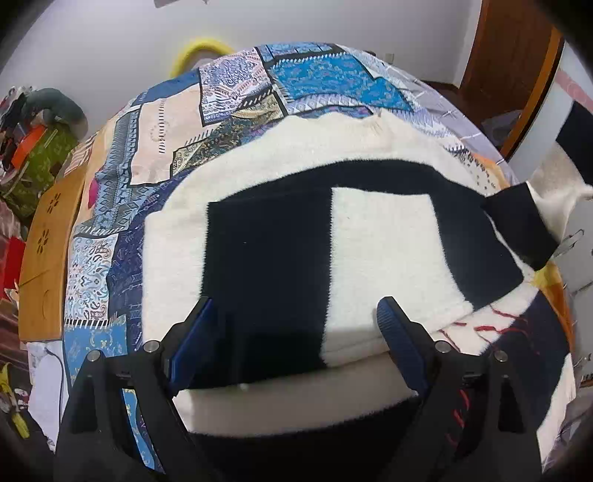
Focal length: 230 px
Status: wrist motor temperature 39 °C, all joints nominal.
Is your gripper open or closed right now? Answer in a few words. It is open.
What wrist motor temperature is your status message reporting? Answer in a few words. 39 °C
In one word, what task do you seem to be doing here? Folding
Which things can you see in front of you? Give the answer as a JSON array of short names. ["black-and-white knit garment", "blue patchwork bedspread", "wooden panel with dark cutout marks", "yellow curved object", "brown door", "white wall", "gripper fingers"]
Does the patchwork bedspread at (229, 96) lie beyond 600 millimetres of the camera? No.
